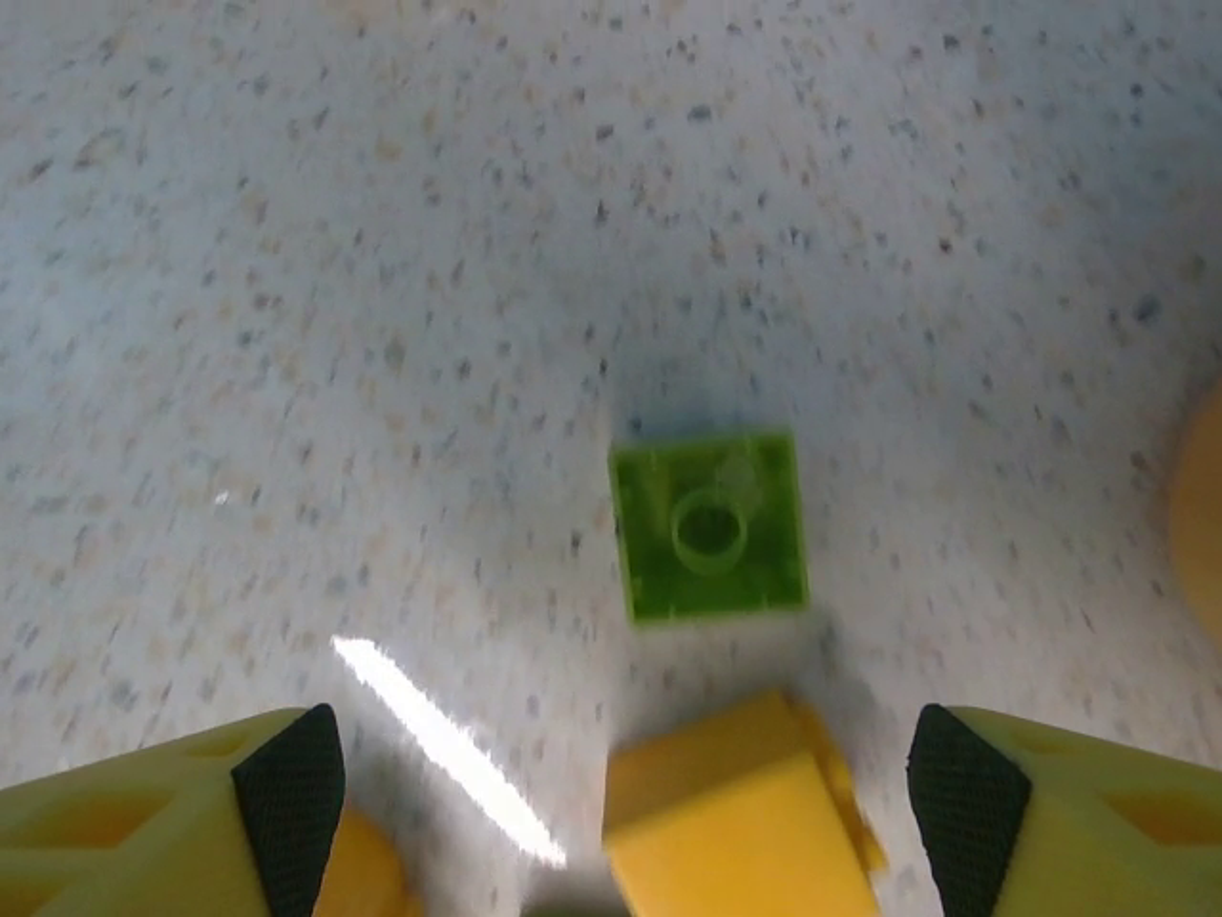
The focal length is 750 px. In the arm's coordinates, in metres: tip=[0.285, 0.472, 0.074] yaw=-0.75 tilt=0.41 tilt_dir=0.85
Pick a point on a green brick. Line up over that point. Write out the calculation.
Green brick: pixel (707, 507)
Going straight down, the gripper lands at: (627, 622)
Offset right in the image ~ 0.014 m
Offset up in the image ~ 0.026 m
Image right, in the arm's axes = (cos(yaw), sin(yaw)) = (cos(-0.75), sin(-0.75)) = (0.732, -0.682)
Image up, in the arm's axes = (-sin(yaw), cos(yaw)) = (0.682, 0.732)
Move = offset right * image right + offset up * image up = 0.014 * (0.732, -0.682) + 0.026 * (0.682, 0.732) = (0.028, 0.009) m
Target = tip + move = (0.285, 0.472) + (0.028, 0.009) = (0.313, 0.481) m
Length of the move = sqrt(0.028**2 + 0.009**2) = 0.029 m
Lined up already (within 0.02 m)? 0.029 >= 0.02, so no
